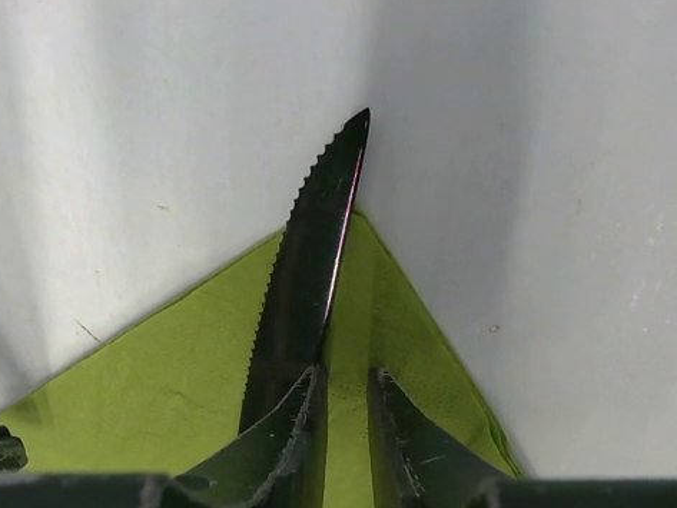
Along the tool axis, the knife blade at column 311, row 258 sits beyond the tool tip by 0.7 in.
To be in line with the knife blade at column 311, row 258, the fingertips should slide 0.3 in to the left.
